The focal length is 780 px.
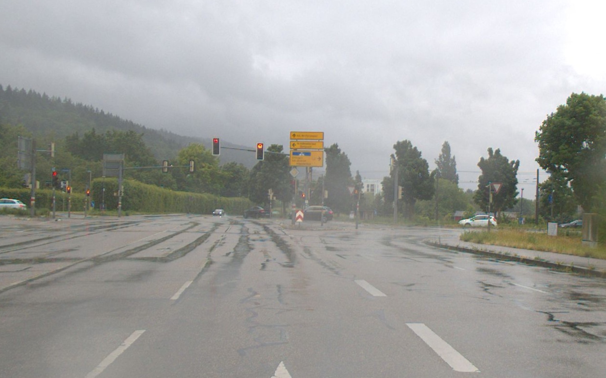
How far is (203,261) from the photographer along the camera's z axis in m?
20.9

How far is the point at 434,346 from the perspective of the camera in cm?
849

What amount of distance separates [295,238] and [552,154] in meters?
18.2

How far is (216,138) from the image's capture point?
196 ft

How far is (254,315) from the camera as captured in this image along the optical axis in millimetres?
10816

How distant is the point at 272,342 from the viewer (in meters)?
8.76

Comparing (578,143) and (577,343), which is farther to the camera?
(578,143)

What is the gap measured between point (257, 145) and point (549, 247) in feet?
113

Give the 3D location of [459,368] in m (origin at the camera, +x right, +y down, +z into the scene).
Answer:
(1.50, 1.64, 7.39)

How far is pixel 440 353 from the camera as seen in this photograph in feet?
26.5

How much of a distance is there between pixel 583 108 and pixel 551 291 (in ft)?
128

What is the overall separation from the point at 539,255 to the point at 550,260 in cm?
94

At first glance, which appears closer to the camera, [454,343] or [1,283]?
[454,343]

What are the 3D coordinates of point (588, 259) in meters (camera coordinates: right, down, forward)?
(9.08, 2.13, 24.32)

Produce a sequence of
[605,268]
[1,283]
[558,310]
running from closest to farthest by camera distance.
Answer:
[558,310] → [1,283] → [605,268]

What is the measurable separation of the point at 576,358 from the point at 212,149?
5306 centimetres

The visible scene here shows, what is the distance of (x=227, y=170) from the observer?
60135 millimetres

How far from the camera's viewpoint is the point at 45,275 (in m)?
17.0

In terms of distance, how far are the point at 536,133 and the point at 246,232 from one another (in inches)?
893

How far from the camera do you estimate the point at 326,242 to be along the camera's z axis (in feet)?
197

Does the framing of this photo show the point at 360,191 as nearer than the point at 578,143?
No

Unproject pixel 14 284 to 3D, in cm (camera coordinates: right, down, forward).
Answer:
(-543, 172, 1508)

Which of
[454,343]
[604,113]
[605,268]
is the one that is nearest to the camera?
[454,343]
